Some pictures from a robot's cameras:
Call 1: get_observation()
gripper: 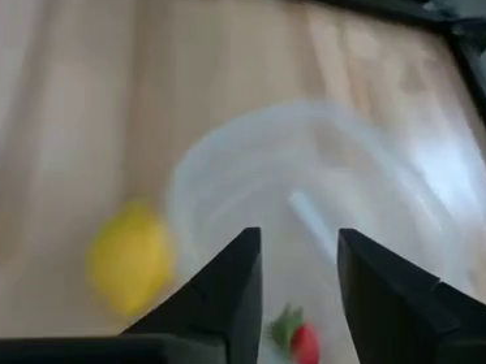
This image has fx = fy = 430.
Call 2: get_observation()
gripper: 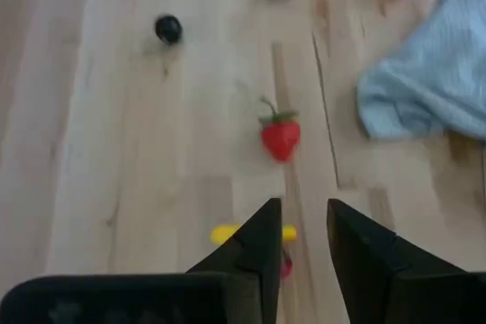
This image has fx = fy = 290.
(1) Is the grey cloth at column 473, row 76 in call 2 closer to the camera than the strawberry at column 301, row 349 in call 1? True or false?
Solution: false
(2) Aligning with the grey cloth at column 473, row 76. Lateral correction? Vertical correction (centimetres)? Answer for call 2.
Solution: right: 16 cm, up: 3 cm
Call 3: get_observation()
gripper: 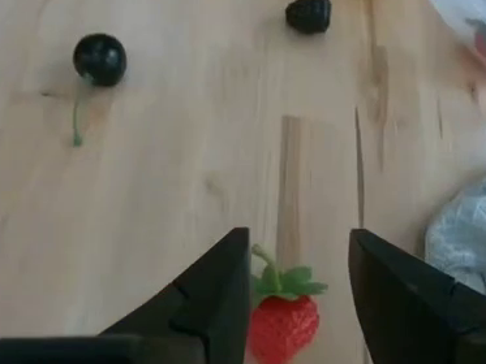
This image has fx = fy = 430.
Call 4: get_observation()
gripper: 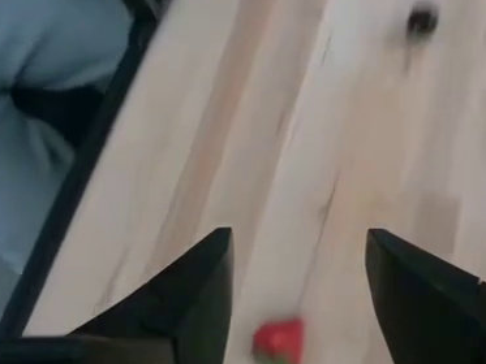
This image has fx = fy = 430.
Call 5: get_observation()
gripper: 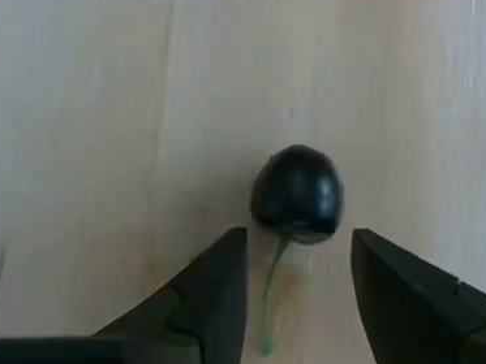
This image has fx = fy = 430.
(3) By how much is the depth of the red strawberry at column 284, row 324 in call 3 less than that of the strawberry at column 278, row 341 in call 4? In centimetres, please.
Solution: 12 cm
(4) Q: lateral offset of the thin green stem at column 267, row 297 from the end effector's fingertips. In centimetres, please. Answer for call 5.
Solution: left: 1 cm
